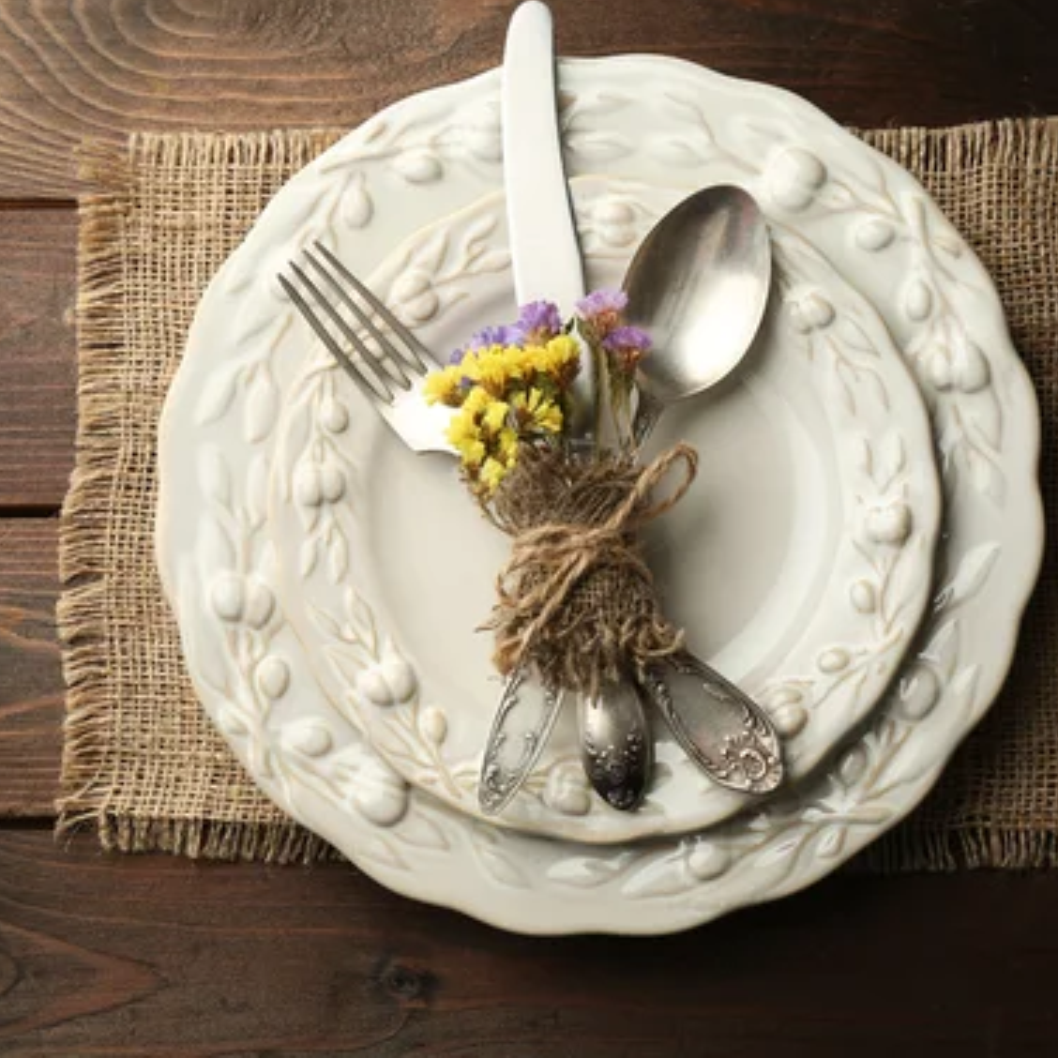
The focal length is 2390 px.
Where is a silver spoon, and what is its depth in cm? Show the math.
Position in the image: (685, 361)
Endpoints: (623, 806), (718, 187)
Span in the image = sqrt((718 - 623)^2 + (806 - 187)^2) = 626 px
Real span: about 18.7 cm
Distance from the camera = focal length * real span / span in the image = 2390 * 18.7 / 626 = 71.4 cm
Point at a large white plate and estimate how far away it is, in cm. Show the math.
Position in the image: (648, 150)
Endpoints: (226, 733), (969, 251)
Span in the image = sqrt((969 - 226)^2 + (733 - 251)^2) = 886 px
Real span: about 26.6 cm
Distance from the camera = focal length * real span / span in the image = 2390 * 26.6 / 886 = 71.8 cm
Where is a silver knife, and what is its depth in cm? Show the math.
Position in the image: (536, 282)
Endpoints: (496, 811), (541, 7)
Span in the image = sqrt((541 - 496)^2 + (811 - 7)^2) = 805 px
Real span: about 24.3 cm
Distance from the camera = focal length * real span / span in the image = 2390 * 24.3 / 805 = 72.1 cm
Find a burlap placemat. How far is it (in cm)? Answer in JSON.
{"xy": [986, 786], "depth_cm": 75.4}
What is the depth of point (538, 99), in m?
0.73
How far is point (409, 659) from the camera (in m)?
0.71
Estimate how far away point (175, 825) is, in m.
0.75
